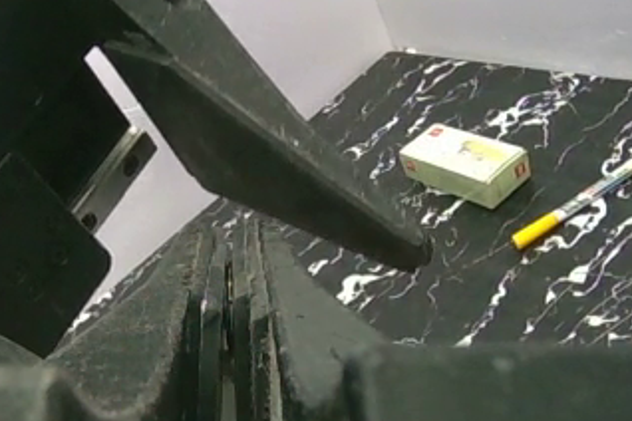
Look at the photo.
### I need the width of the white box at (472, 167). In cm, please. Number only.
5.9

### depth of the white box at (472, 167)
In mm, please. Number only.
703

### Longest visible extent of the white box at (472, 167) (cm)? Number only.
11.5

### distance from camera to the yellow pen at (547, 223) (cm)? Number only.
64.6

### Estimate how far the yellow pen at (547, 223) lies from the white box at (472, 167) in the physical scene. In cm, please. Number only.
8.6

